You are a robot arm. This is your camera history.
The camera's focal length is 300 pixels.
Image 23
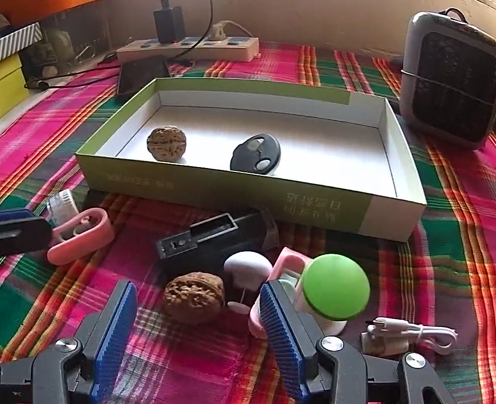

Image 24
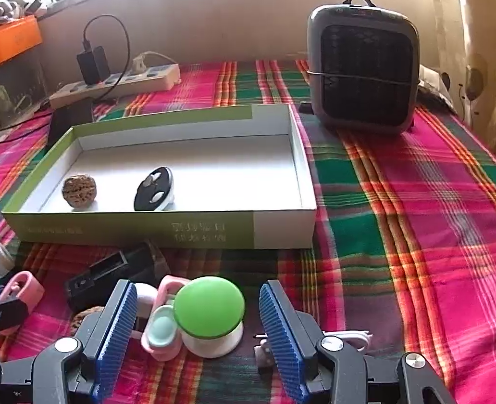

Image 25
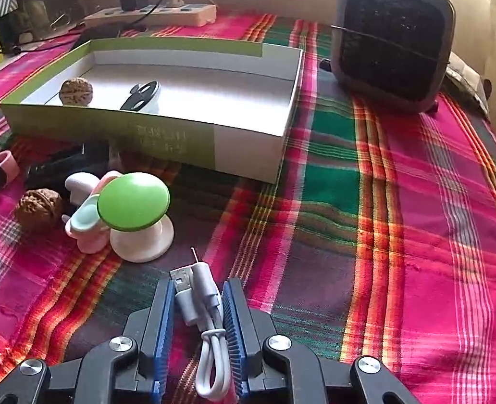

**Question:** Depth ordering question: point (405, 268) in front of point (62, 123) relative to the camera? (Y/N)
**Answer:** Y

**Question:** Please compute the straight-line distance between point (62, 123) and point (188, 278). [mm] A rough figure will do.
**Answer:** 153 mm

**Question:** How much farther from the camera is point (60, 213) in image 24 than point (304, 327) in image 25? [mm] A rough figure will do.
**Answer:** 53 mm

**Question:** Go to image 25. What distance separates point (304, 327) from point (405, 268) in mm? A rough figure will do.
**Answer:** 69 mm

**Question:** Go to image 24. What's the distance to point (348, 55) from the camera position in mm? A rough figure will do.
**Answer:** 250 mm

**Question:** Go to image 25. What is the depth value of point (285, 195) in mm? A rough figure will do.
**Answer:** 173 mm

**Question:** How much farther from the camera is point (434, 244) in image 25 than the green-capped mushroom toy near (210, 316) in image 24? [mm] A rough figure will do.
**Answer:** 29 mm

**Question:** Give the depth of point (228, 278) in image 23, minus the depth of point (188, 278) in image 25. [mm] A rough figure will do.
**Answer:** 28 mm

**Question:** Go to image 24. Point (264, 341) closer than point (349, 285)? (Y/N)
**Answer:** Y

